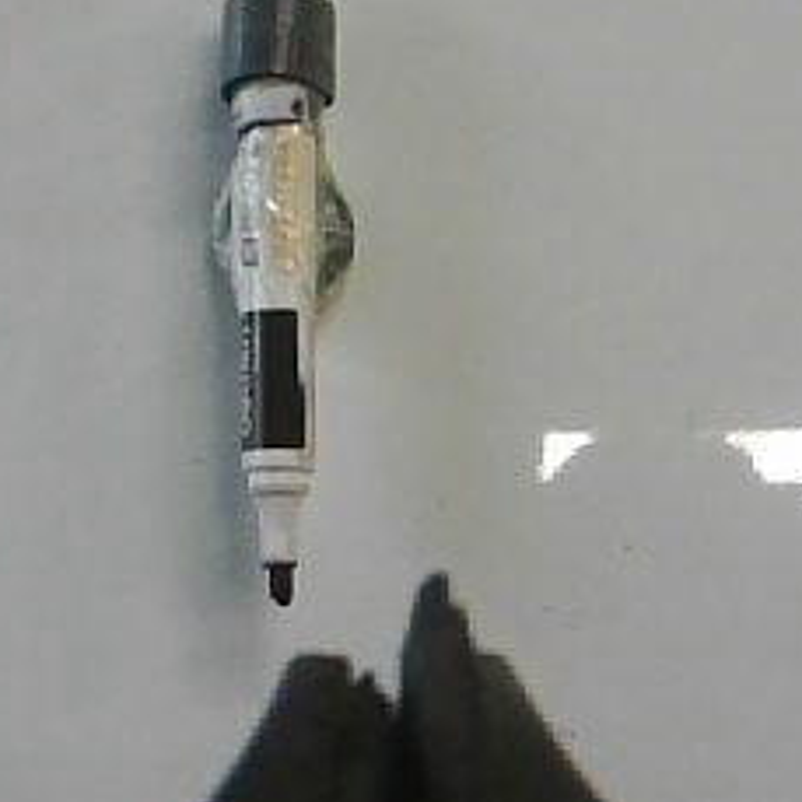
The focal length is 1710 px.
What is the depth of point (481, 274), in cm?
37.2
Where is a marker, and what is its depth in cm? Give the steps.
Pixel: (281, 215)
Edge pixels: (225, 271), (344, 271)
Apparent size = 344 - 225 = 119 px
Actual size ≈ 2.6 cm
Depth = focal length · actual size / apparent size = 1710 · 2.6 / 119 = 37.4 cm
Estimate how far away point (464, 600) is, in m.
0.363
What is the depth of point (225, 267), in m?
0.368
